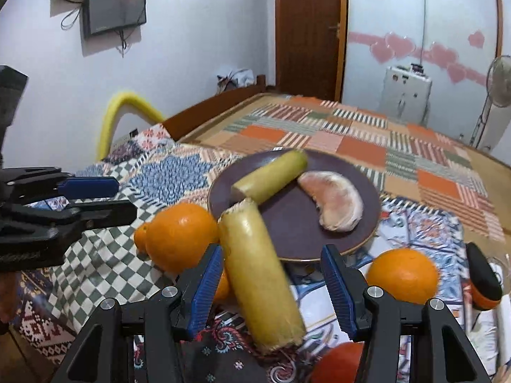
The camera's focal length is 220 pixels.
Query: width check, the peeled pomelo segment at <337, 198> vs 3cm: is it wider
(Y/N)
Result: Y
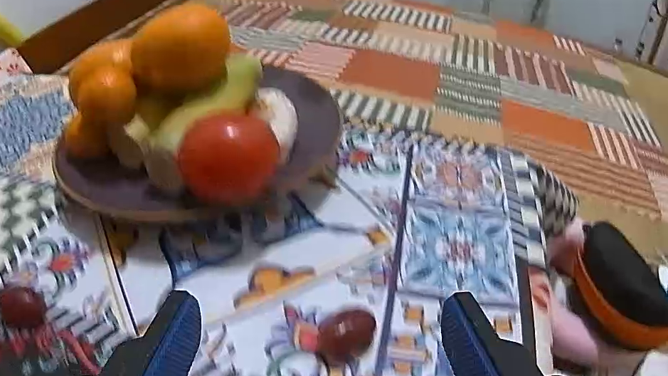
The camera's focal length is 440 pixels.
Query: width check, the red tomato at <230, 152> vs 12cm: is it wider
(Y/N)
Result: N
